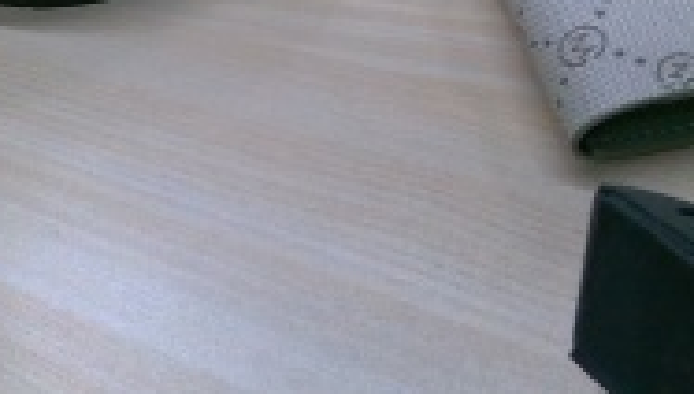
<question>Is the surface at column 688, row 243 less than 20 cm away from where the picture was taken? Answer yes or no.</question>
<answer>Yes</answer>
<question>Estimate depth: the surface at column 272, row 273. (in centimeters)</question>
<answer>16.5 cm</answer>
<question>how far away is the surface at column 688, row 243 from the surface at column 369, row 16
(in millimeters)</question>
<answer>123 mm</answer>
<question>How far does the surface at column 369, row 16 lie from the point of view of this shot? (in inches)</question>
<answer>7.8 in</answer>
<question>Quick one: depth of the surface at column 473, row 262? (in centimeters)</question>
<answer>16.2 cm</answer>
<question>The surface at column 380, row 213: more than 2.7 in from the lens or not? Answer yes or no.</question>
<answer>Yes</answer>
